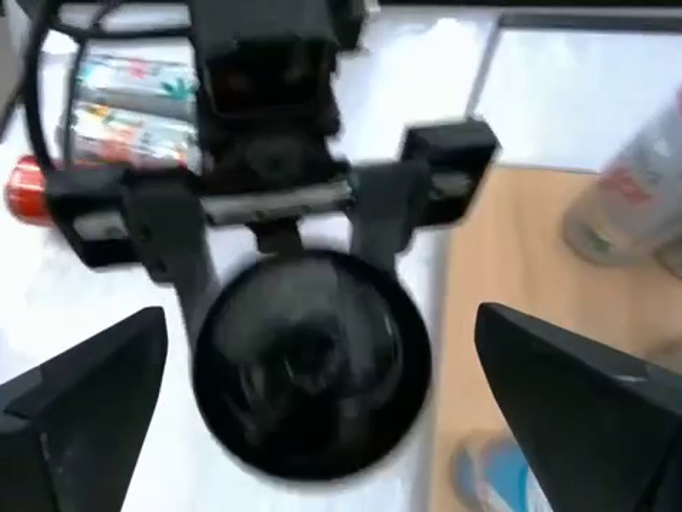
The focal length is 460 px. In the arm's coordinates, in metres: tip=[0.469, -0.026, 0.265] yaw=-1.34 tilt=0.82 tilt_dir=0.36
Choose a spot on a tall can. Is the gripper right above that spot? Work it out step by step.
Tall can: at (662, 191)
Spot straight below the gripper: (321, 334)
Offset right in the image ~ 0.173 m
Offset up in the image ~ 0.101 m
Image right, in the arm's axes = (cos(yaw), sin(yaw)) = (cos(-1.34), sin(-1.34)) = (0.229, -0.973)
Image up, in the arm's axes = (-sin(yaw), cos(yaw)) = (0.973, 0.229)
Move = offset right * image right + offset up * image up = 0.173 * (0.229, -0.973) + 0.101 * (0.973, 0.229) = (0.138, -0.145) m
Goal = tip + move = (0.469, -0.026) + (0.138, -0.145) = (0.607, -0.171) m
Distance to move = sqrt(0.138**2 + (-0.145)**2) = 0.200 m
Lined up (within 0.02 m)? 0.200 >= 0.02, so no
